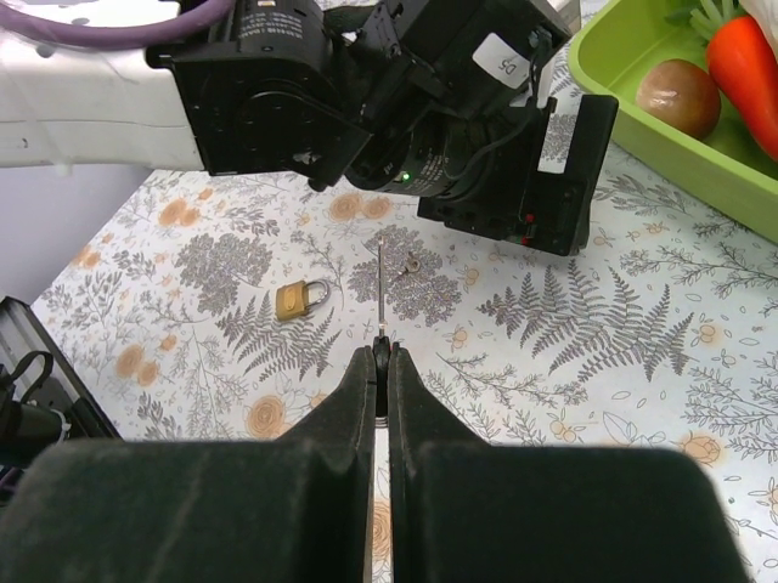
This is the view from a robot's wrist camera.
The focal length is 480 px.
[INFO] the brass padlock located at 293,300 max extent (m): 0.057
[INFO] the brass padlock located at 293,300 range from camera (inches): 18.8
